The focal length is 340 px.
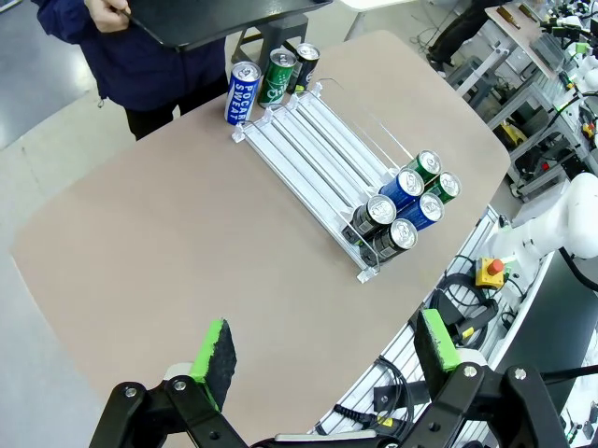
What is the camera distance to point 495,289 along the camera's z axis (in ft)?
2.77

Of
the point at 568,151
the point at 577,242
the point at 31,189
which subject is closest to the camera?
the point at 577,242

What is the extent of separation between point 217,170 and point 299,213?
0.17 meters

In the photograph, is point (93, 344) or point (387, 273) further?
point (387, 273)

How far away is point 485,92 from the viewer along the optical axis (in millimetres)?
2042

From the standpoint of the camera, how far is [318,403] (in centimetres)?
51.8

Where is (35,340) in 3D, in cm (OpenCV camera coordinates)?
(-109.7, 46.9, 105.6)

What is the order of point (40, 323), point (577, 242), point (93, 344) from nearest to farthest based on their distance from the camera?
point (93, 344), point (577, 242), point (40, 323)

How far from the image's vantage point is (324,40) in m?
2.19

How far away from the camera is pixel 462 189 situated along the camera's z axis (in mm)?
786

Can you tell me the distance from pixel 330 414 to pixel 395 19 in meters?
3.17

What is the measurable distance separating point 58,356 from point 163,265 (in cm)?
104.4

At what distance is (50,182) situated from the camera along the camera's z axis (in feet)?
4.32

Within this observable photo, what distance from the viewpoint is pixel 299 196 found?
0.63 meters

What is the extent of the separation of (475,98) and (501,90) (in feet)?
2.29

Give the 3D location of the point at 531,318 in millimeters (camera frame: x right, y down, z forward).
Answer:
(690, 268, 812)

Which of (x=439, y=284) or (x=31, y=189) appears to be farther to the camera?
(x=31, y=189)

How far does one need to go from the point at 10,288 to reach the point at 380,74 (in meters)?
1.66

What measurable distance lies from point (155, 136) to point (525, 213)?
7.678 ft

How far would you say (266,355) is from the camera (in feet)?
1.72

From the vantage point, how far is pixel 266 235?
59.5 cm

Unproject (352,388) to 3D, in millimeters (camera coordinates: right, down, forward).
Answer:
(120, 354, 682)
